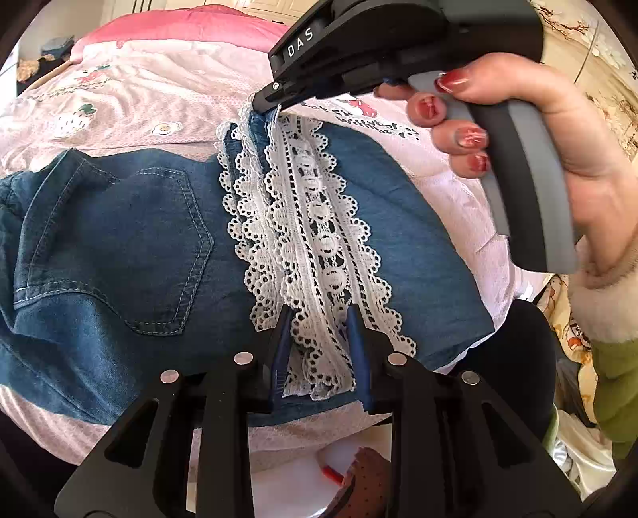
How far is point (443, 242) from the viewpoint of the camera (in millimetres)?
160

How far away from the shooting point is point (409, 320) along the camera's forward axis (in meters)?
0.131

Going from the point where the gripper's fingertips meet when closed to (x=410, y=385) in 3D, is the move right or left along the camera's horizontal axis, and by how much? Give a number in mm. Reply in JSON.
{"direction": "right", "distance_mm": 28}

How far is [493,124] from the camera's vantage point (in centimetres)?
7.2

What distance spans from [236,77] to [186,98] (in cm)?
14.8

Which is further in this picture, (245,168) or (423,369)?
(245,168)

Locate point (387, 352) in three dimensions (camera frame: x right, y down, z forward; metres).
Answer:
(0.025, 0.036, 0.083)

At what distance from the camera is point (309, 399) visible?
0.115m

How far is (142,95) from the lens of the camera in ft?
0.717

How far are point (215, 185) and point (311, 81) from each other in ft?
0.290

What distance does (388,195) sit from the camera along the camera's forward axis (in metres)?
0.170

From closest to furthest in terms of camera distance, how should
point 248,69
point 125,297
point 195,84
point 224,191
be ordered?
point 125,297
point 224,191
point 195,84
point 248,69

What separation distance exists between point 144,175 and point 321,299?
12.8 cm

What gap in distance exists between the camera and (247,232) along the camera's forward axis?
5.37 inches

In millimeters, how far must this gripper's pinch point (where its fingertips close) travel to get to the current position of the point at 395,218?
84

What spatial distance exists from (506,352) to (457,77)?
29.0cm

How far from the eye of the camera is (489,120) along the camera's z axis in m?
0.073

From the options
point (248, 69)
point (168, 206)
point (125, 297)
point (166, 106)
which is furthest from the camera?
point (248, 69)

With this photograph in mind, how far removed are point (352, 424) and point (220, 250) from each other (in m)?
0.145

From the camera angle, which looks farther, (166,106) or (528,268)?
(166,106)

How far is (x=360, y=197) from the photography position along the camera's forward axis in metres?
0.161

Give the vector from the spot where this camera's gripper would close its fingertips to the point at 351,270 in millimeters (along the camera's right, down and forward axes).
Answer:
(18, -26, 5)

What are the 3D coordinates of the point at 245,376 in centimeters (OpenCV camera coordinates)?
(-2.4, 4.0, 7.1)

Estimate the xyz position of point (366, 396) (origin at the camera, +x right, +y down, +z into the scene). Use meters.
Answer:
(0.015, 0.045, 0.067)

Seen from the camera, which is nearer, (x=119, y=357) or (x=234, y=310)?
(x=119, y=357)

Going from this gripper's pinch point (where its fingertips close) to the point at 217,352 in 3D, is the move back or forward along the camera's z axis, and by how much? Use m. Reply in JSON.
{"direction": "back", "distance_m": 0.032}

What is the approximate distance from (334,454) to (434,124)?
24.02 inches
